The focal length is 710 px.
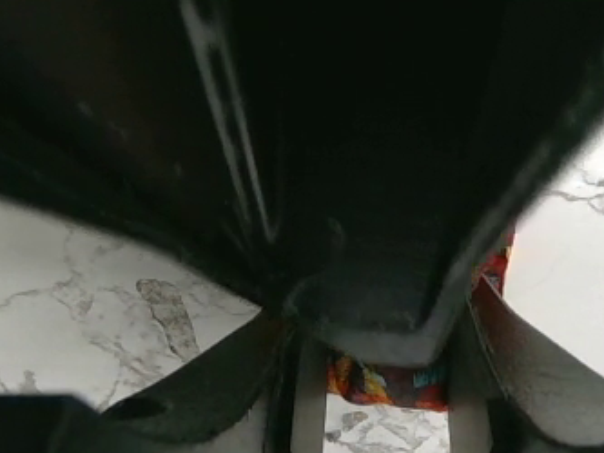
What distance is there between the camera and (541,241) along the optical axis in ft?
0.508

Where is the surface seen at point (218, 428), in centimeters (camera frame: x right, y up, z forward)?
(-0.7, -1.8, 6.5)

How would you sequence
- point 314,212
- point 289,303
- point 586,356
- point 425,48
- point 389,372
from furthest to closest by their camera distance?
point 586,356, point 389,372, point 289,303, point 314,212, point 425,48

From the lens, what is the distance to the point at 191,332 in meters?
0.176

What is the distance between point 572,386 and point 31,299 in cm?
13.6

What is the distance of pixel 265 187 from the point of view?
0.202 ft

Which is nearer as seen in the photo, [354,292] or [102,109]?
[102,109]

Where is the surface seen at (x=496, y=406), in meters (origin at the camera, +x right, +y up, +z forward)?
(0.020, -0.018, 0.072)

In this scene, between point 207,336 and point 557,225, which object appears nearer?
point 557,225

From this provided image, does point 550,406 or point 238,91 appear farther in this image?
point 550,406

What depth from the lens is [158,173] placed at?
0.203ft

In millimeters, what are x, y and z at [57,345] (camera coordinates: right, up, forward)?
(-58, -28, 182)

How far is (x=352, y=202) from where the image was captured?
62 mm

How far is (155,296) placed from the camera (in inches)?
6.79

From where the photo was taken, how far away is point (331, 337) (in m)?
0.099

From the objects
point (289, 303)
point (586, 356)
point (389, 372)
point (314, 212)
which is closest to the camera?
point (314, 212)

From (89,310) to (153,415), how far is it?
11.0cm

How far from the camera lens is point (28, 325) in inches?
7.10

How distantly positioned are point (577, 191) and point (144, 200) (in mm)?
110

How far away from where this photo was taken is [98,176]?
66mm

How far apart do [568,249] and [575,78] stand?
0.123m

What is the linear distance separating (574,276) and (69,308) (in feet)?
0.387
